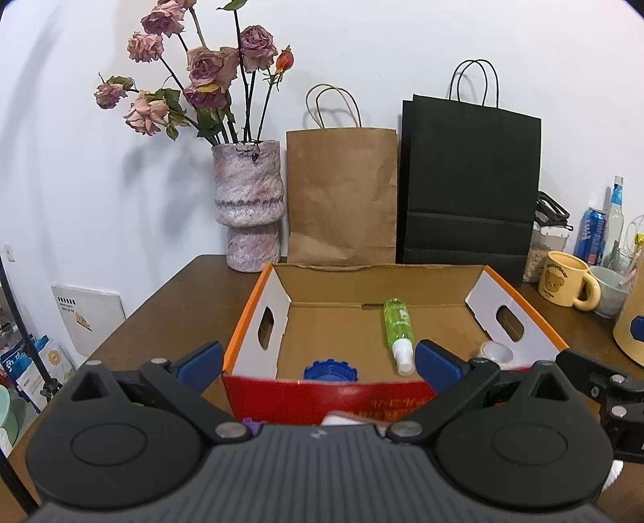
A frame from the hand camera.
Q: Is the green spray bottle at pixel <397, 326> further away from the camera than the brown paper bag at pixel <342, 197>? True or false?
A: false
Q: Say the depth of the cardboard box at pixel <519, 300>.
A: 32.0 centimetres
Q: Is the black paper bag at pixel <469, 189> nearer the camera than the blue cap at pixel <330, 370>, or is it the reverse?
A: the blue cap
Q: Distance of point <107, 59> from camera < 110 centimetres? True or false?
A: true
